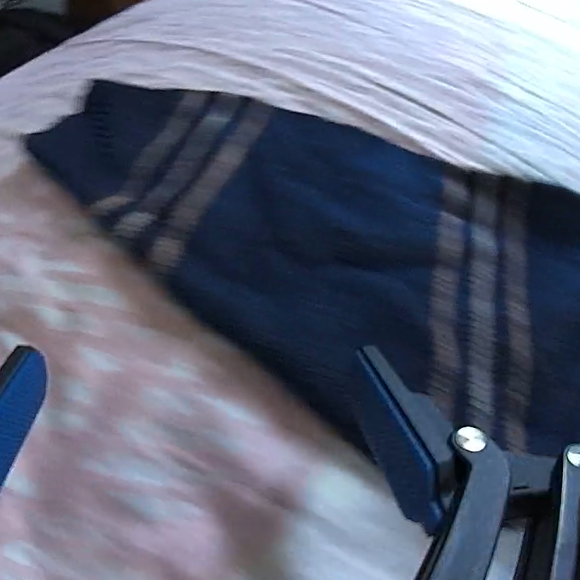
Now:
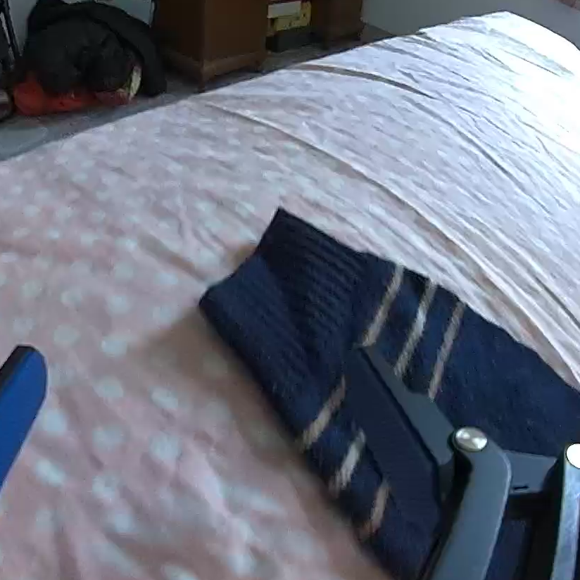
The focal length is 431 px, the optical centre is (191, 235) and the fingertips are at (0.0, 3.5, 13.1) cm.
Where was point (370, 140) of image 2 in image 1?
[193, 22]
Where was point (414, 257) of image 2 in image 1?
[218, 84]
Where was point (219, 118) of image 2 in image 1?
[72, 49]
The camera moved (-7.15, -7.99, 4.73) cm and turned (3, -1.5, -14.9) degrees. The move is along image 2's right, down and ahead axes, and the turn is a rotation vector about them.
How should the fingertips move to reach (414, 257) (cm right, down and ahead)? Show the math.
In image 1: (218, 84)
Lens distortion: too large to triangulate
Depth ≈ 20.0 cm
Right of the camera ≈ 11.4 cm
Down from the camera ≈ 1.1 cm
From the fingertips = (right, down, depth) - fingertips = (11.4, 1.1, 20.0) - (0.0, 3.5, 13.1) = (11.4, -2.4, 6.9) cm
Is that point where the fingertips would close? no
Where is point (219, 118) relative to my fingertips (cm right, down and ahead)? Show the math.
In image 1: (72, 49)
Lens distortion: too large to triangulate
Depth ≈ 30.1 cm
Right of the camera ≈ 2.0 cm
Down from the camera ≈ -8.4 cm
From the fingertips = (right, down, depth) - fingertips = (2.0, -8.4, 30.1) - (0.0, 3.5, 13.1) = (2.0, -11.9, 17.0) cm
Is that point where the fingertips would close? no
